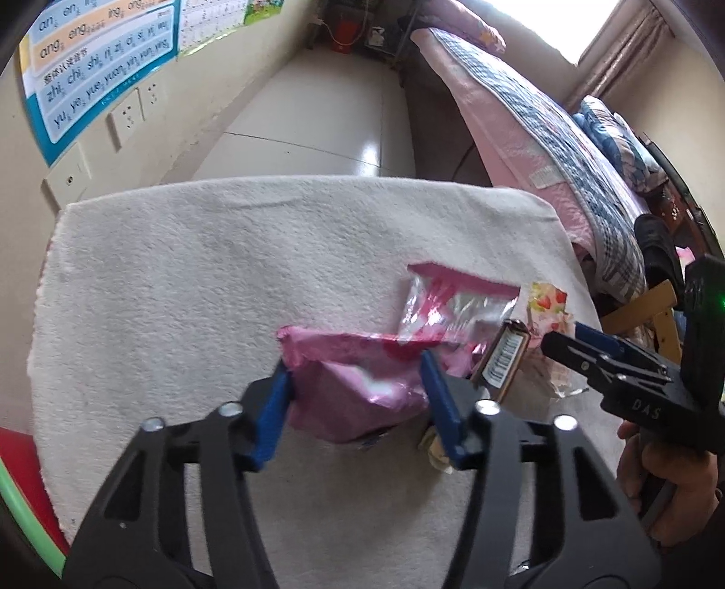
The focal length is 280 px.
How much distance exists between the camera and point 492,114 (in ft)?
1.624

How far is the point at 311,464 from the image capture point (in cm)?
11.6

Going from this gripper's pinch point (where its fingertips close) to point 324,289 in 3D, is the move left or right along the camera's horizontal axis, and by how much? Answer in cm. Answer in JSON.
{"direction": "left", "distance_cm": 2.1}

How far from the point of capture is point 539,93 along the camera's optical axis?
1028mm

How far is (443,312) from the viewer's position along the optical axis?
0.161m

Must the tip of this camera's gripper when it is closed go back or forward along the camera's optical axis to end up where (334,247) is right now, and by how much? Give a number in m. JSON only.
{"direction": "forward", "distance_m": 0.046}

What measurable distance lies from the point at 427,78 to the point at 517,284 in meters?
1.272

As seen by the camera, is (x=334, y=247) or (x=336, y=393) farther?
(x=334, y=247)

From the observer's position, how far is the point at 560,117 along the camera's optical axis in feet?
2.742

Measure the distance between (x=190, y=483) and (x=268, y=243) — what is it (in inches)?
5.66

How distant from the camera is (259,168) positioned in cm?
78.0

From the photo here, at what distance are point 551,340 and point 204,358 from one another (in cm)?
20.6

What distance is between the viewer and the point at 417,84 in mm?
1142

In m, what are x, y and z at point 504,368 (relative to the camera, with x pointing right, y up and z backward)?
(0.070, -0.041, -0.119)

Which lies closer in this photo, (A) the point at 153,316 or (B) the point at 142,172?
(A) the point at 153,316

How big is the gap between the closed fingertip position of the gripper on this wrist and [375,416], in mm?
33

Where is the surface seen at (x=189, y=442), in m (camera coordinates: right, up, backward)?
(-0.050, -0.046, -0.060)

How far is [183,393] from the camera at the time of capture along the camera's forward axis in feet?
0.363

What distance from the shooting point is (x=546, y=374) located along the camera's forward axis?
0.159 meters

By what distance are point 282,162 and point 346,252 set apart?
2.575 feet

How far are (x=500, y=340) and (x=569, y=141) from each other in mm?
851

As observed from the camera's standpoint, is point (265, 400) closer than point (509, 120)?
Yes

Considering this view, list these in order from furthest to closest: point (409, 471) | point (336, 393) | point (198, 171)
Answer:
point (198, 171) > point (409, 471) > point (336, 393)

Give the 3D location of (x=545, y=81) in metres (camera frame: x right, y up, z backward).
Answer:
(1.699, 1.867, -1.606)

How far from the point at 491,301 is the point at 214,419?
0.158 meters

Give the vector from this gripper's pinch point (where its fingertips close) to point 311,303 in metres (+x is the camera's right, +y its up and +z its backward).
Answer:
(-0.028, 0.024, -0.023)

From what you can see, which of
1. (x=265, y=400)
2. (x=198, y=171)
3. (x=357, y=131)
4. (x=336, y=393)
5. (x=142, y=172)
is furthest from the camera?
(x=357, y=131)
